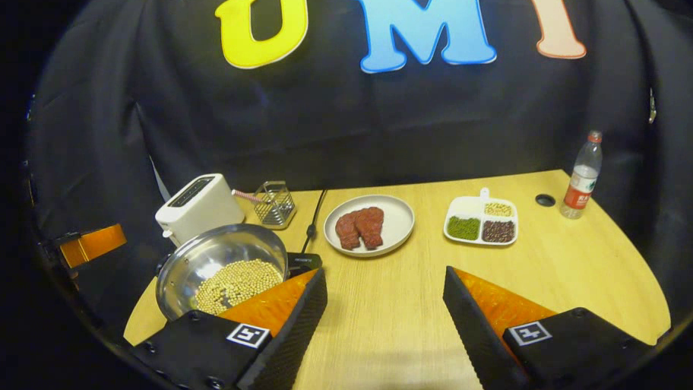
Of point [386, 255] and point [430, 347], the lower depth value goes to point [430, 347].
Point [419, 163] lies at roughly 651 millimetres from the camera.
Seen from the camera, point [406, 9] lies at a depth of 406 millimetres.
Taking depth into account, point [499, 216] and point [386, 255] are 265 millimetres apart.
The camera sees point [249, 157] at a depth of 729 millimetres.
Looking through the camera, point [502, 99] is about 487 millimetres away.
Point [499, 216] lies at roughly 452 millimetres from the camera.
